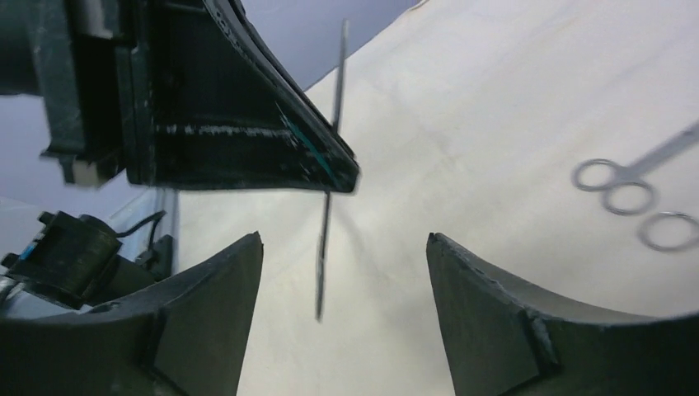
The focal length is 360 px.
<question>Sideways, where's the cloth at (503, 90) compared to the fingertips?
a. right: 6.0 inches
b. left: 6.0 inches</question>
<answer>a. right: 6.0 inches</answer>
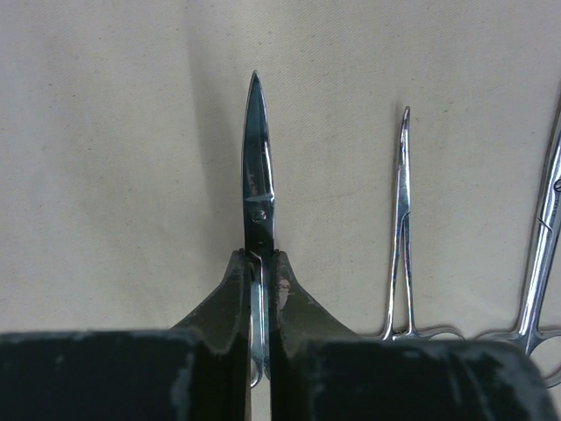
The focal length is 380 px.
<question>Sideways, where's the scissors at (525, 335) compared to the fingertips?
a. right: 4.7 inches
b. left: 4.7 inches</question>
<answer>a. right: 4.7 inches</answer>
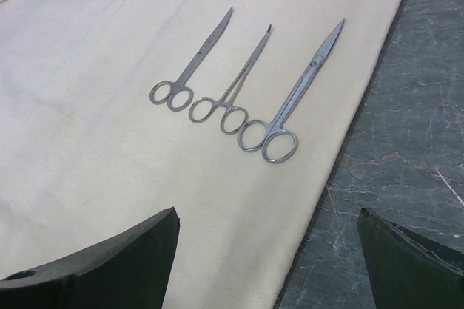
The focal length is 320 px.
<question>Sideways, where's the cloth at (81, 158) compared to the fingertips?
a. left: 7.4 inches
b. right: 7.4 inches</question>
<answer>a. left: 7.4 inches</answer>
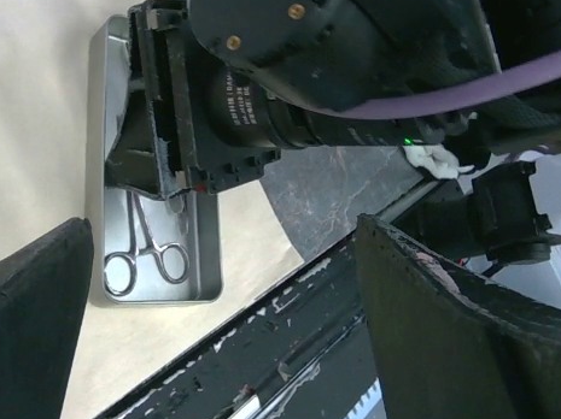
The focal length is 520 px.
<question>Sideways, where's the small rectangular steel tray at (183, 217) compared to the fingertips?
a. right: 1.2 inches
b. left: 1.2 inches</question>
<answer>b. left: 1.2 inches</answer>
